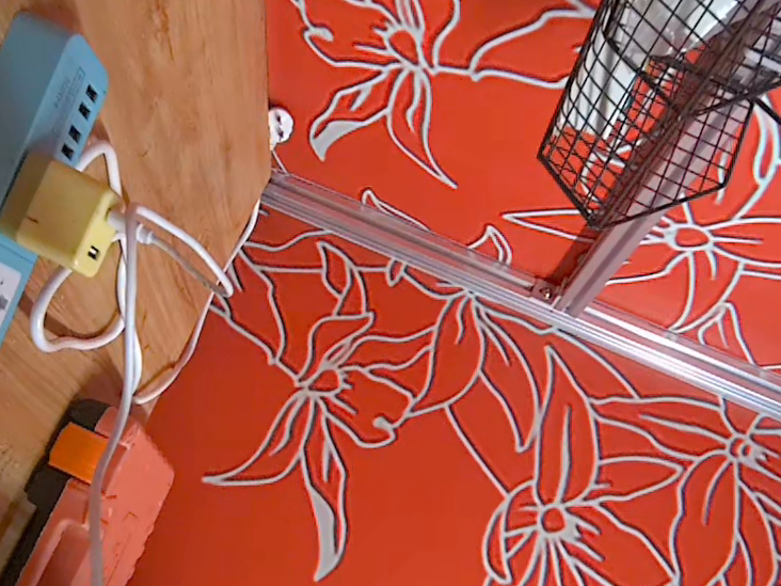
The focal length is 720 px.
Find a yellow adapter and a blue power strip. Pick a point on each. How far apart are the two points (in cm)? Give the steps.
Yellow adapter: at (62, 203), depth ≈ 33.3 cm
Blue power strip: at (41, 100), depth ≈ 34.1 cm
Difference in the image plane ≈ 4.9 cm
Depth difference = 34.1 - 33.3 = 0.8 cm
Total distance = √(difference in the image plane² + depth difference²) = √(4.9² + 0.8²) = 5.0 cm
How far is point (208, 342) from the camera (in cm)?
89.7
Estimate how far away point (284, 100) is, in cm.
80.5
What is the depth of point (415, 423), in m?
0.864
